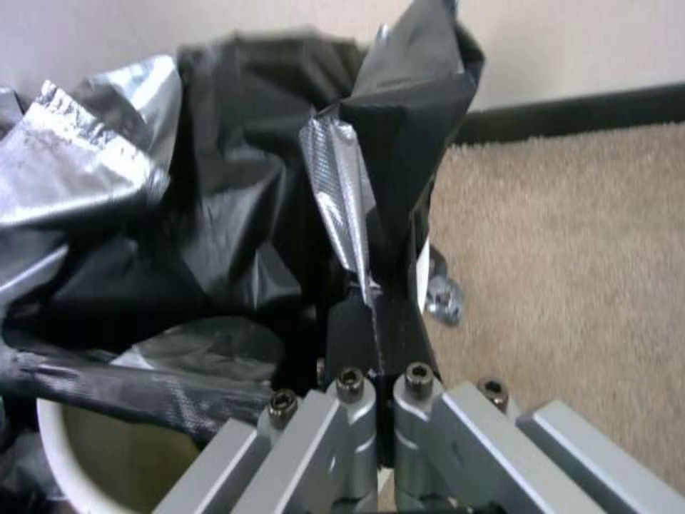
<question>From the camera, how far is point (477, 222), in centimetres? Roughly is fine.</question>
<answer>Approximately 52 centimetres</answer>
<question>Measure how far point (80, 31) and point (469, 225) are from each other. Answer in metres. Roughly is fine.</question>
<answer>Approximately 0.61 metres</answer>
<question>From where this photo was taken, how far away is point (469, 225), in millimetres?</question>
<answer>Approximately 518 millimetres</answer>
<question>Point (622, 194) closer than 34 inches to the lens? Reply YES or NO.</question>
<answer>YES</answer>
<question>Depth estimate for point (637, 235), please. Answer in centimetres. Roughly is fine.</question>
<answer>Approximately 46 centimetres</answer>
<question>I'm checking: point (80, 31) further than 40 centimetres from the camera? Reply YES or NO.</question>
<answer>YES</answer>
